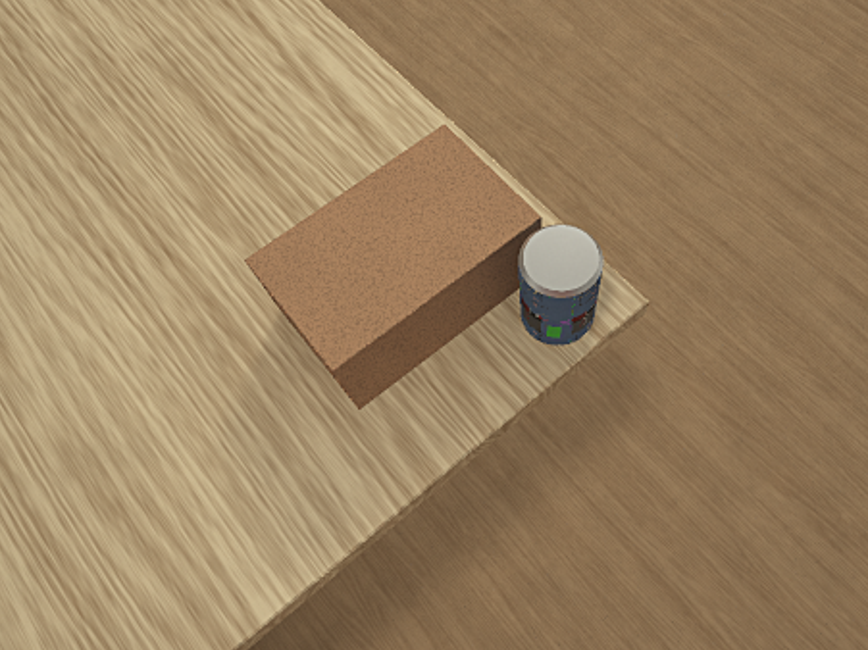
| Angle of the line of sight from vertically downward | 27 degrees |
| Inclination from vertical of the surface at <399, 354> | 0 degrees |
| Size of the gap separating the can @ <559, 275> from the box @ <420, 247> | 1 centimeter |
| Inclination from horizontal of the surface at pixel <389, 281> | 0 degrees |
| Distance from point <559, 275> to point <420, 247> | 13 centimeters |
